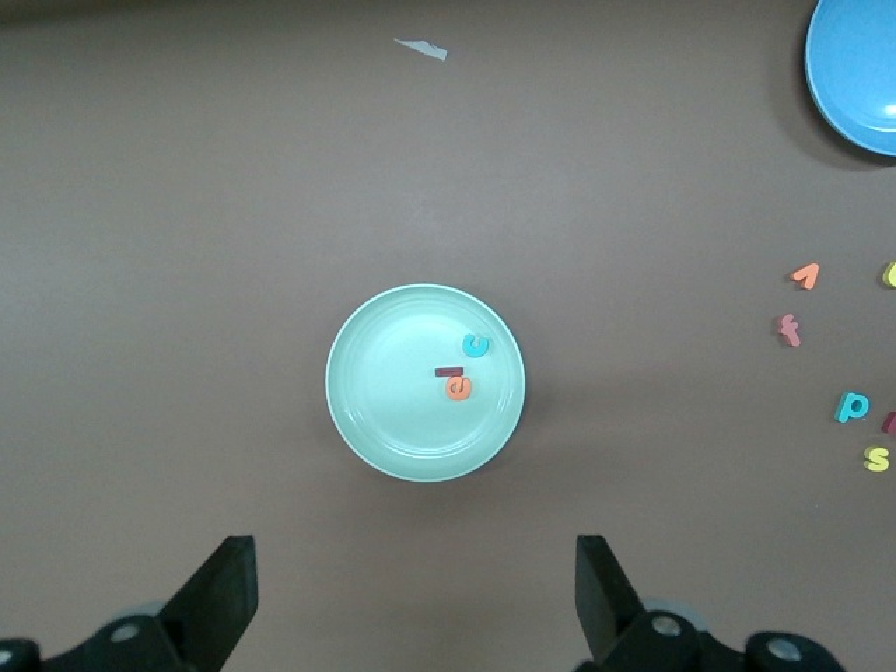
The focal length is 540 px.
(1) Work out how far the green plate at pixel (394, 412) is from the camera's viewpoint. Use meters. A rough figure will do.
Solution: 0.56
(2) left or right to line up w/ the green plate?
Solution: left
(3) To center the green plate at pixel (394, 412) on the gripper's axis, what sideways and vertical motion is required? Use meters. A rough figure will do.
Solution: 0.05 to the left and 0.04 down
